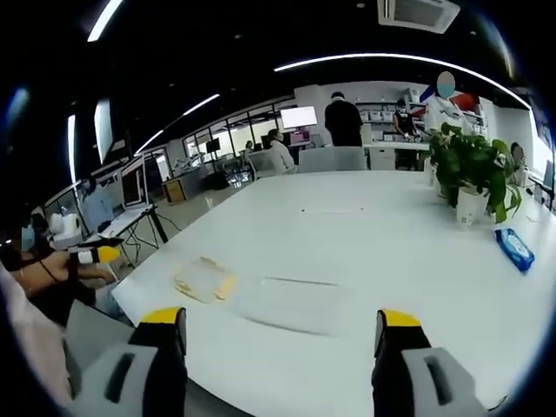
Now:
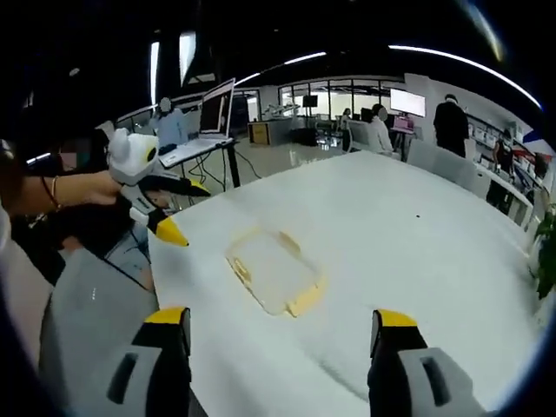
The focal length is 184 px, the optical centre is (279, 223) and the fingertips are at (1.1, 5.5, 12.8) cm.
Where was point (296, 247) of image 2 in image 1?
[220, 267]
